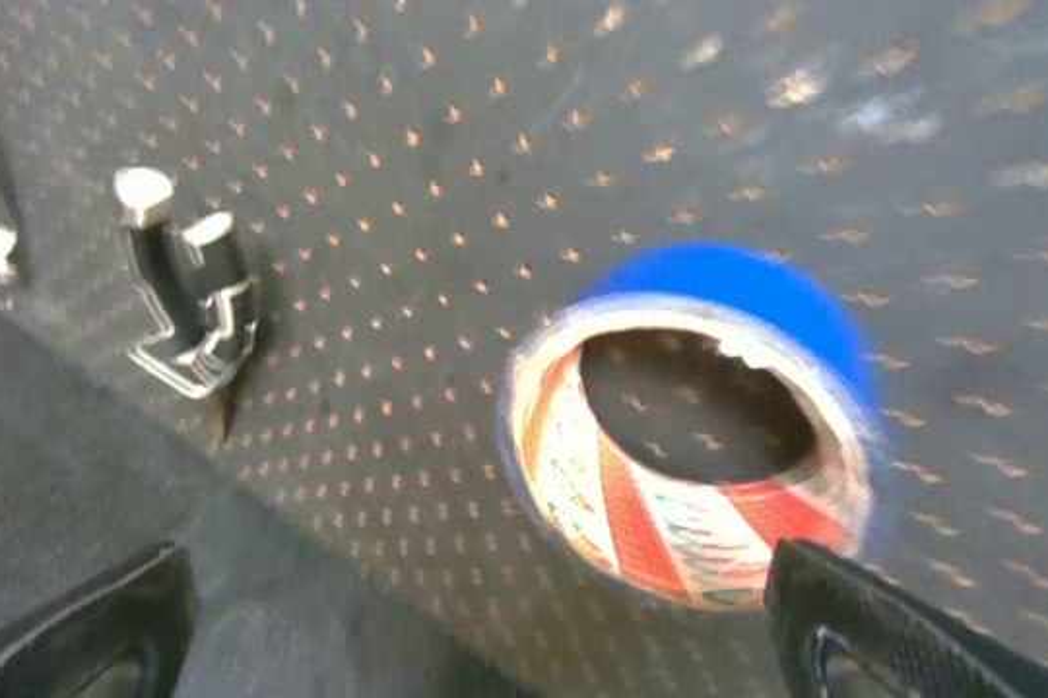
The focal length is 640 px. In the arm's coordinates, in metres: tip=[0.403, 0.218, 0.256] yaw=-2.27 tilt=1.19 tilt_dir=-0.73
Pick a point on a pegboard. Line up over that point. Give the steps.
Pegboard: at (445, 158)
Spot straight below the gripper: below the image
Offset right in the image ≈ -0.014 m
Offset up in the image ≈ 0.135 m
Image right, in the arm's axes = (cos(yaw), sin(yaw)) = (cos(-2.27), sin(-2.27)) = (-0.644, -0.765)
Image up, in the arm's axes = (-sin(yaw), cos(yaw)) = (0.765, -0.644)
Move = offset right × image right + offset up × image up = -0.014 × (-0.644, -0.765) + 0.135 × (0.765, -0.644) = (0.112, -0.076) m
Target = tip + move = (0.403, 0.218) + (0.112, -0.076) = (0.515, 0.142) m
Distance to move = √(0.112² + (-0.076)²) = 0.135 m
Lined up before the move (within 0.02 m)? 0.135 ≥ 0.02, so no
